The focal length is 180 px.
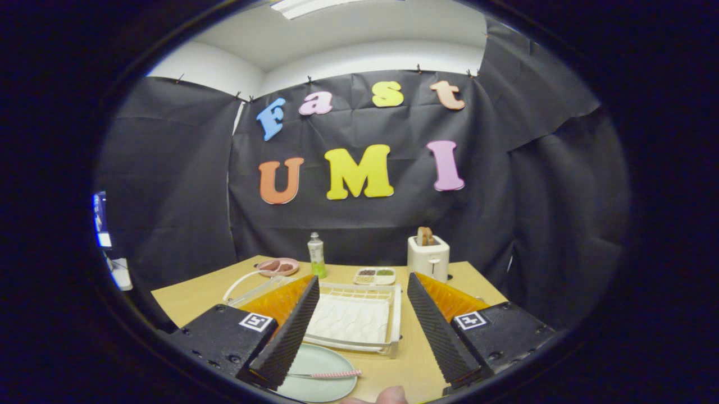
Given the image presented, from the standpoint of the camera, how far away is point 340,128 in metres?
0.903

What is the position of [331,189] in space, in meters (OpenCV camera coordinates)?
(-0.169, -0.104, 0.915)

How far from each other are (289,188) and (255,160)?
1.147ft

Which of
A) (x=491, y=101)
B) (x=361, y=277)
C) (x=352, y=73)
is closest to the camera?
(x=361, y=277)

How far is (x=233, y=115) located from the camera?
868mm

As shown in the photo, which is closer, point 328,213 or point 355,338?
point 355,338

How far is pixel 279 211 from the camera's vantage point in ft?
3.065

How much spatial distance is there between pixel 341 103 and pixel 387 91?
0.976 feet

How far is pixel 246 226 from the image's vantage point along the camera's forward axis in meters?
0.948

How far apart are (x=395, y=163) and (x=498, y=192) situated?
1.983 feet

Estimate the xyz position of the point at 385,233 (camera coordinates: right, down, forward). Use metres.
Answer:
(0.102, 0.146, 0.874)

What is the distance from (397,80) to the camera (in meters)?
0.866

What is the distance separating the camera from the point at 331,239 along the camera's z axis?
90.4 cm

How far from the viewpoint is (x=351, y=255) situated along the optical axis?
890 millimetres

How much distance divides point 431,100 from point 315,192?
914 mm

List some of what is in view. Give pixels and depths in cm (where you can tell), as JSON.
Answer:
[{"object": "white dish rack", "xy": [359, 320], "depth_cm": 34.5}, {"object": "white toaster", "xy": [428, 255], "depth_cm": 51.6}, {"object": "little divided tray", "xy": [375, 276], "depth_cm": 63.9}, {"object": "spoon", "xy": [329, 375]}, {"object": "pink dish", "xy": [278, 265], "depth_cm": 71.9}, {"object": "wooden table", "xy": [186, 301]}]

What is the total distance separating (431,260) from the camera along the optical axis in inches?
20.02

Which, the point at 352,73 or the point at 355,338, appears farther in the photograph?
the point at 352,73
